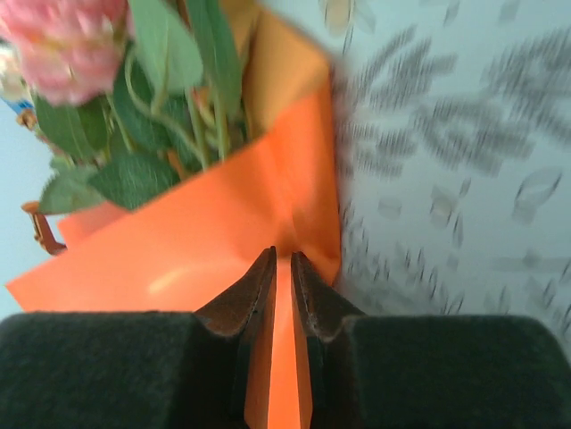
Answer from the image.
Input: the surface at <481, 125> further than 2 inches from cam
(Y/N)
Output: Y
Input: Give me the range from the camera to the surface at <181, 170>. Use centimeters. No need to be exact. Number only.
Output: 16
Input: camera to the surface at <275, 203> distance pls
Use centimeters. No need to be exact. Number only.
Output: 14
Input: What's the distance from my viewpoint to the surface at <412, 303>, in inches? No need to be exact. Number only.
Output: 4
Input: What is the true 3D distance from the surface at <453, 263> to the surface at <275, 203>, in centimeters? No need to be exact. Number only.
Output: 7
